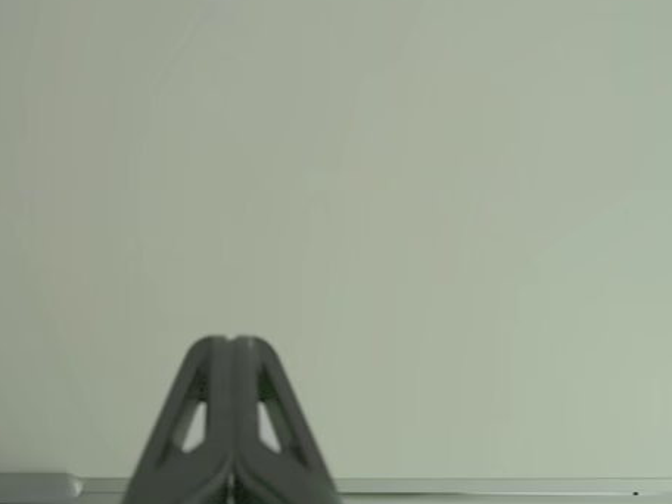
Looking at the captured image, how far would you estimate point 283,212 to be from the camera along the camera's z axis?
697 millimetres

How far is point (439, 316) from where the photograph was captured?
77.5 centimetres

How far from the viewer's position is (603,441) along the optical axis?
885mm

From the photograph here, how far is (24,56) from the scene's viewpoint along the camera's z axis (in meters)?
0.597

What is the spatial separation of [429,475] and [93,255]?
0.493 m

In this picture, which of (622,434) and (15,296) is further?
(622,434)

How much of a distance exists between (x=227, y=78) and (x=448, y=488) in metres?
0.580

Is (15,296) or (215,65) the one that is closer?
(215,65)

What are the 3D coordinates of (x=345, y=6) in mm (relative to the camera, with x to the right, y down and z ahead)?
(5, -197, 608)

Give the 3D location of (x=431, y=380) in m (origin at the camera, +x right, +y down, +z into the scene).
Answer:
(0.104, 0.143, 0.820)

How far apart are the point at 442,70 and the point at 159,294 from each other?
0.343m

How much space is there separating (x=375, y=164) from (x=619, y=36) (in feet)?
0.705

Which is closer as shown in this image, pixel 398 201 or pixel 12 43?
pixel 12 43

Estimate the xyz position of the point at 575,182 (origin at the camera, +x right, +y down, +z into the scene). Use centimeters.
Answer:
(21.2, -6.2, 70.4)

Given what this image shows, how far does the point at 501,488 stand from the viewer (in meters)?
0.920

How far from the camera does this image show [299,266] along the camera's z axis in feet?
2.398

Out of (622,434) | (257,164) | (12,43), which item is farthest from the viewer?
(622,434)

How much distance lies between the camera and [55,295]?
0.720 meters

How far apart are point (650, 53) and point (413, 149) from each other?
19.8 cm

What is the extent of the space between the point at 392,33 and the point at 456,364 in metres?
0.366

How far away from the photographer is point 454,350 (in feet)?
2.622

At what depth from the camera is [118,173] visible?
659 mm

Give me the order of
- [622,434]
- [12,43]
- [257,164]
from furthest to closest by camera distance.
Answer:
[622,434] → [257,164] → [12,43]
